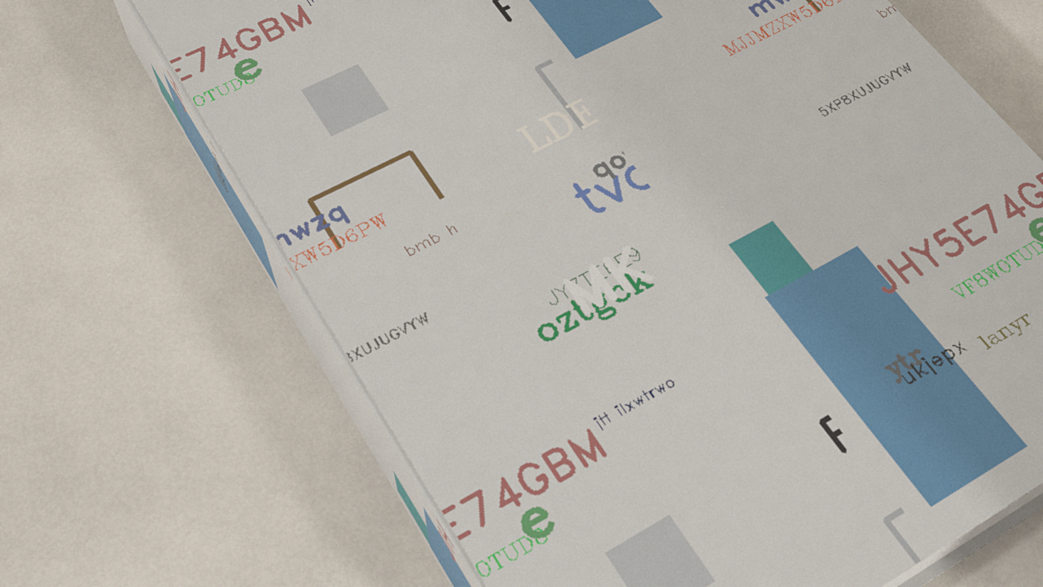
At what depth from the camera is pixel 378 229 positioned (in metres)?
0.224

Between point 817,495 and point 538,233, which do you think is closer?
point 817,495

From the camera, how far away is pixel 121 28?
28.3 centimetres

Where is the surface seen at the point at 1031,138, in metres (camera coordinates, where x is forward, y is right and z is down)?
(0.270, 0.102, -0.031)

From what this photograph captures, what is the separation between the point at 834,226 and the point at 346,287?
0.081 meters

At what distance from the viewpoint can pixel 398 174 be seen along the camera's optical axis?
0.752 feet

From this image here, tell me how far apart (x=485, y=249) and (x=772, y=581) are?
0.070 metres

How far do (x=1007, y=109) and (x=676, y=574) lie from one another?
5.30 inches

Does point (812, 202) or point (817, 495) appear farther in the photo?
point (812, 202)

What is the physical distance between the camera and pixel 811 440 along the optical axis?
20.6 centimetres

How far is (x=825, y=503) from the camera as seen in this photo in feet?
0.658

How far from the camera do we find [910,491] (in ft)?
0.661

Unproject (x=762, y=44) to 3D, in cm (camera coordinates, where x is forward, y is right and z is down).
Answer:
(24.4, 4.4, -4.5)

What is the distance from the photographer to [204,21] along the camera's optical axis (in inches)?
9.68

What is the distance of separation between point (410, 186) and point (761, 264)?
0.060 m

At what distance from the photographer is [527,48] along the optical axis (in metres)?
0.243

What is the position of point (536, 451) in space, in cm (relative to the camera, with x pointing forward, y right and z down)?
(20.5, 0.2, 2.4)

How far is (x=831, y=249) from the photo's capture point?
222 millimetres

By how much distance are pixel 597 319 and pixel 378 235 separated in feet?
0.129

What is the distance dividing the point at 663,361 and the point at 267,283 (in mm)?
82

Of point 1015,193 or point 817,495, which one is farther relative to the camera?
point 1015,193
